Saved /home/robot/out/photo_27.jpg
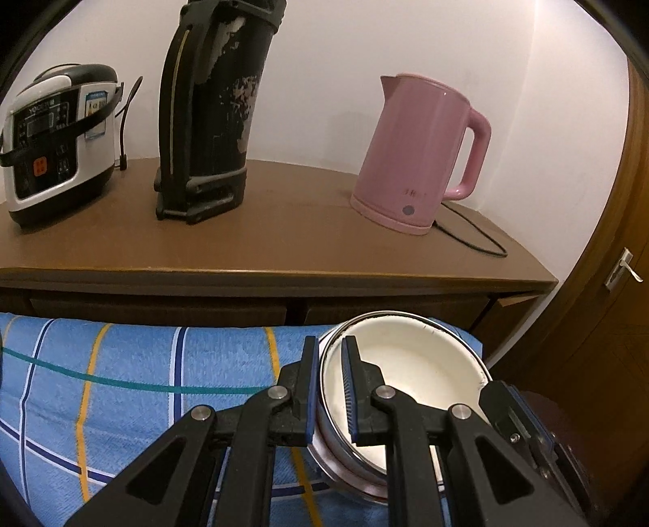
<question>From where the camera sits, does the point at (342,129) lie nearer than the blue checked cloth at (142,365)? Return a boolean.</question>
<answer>False</answer>
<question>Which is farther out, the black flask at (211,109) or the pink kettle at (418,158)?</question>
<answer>The pink kettle.</answer>
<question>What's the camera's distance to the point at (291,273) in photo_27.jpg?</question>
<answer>8.3in.</answer>
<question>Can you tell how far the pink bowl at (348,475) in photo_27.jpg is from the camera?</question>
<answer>3.1in.</answer>
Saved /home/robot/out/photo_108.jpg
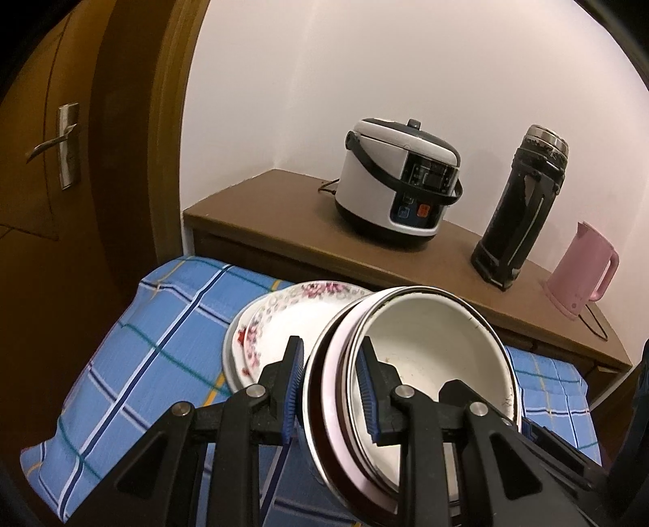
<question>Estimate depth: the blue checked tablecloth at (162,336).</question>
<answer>9.0in.</answer>
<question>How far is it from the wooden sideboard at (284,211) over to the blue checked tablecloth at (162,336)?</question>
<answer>12.1in.</answer>
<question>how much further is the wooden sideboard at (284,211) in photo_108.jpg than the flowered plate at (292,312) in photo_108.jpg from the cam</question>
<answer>6.4in.</answer>
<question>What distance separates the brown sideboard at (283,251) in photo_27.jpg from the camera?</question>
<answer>9.1in.</answer>
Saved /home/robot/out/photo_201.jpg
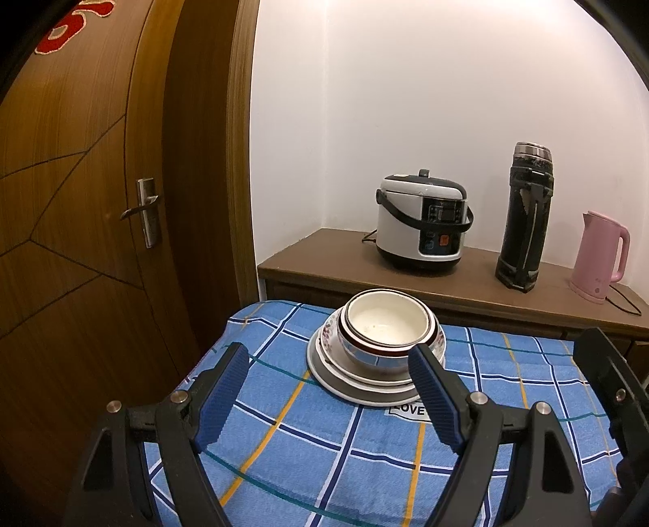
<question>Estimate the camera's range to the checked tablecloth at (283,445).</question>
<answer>8.5in.</answer>
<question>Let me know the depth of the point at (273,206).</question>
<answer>22.0in.</answer>
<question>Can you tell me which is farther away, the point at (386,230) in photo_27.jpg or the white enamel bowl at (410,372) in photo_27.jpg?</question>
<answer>The point at (386,230) in photo_27.jpg.</answer>
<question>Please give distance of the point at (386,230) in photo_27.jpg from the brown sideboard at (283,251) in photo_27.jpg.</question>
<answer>6.5in.</answer>
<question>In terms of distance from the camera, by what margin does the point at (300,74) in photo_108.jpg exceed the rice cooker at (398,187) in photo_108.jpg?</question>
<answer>7.0in.</answer>
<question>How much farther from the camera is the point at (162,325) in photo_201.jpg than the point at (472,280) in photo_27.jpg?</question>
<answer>8.6in.</answer>
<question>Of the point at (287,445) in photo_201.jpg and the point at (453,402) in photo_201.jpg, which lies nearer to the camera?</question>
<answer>The point at (453,402) in photo_201.jpg.</answer>
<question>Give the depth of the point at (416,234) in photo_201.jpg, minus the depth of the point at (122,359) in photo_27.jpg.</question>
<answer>13.0in.</answer>
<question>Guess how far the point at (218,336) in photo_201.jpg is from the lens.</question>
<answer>22.8in.</answer>
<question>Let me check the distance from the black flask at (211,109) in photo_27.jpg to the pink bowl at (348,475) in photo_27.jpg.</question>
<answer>11.1in.</answer>
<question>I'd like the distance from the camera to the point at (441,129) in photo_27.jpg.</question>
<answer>10.6in.</answer>
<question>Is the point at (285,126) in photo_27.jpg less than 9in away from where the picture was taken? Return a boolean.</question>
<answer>False</answer>
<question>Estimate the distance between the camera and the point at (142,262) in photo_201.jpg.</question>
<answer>17.4in.</answer>
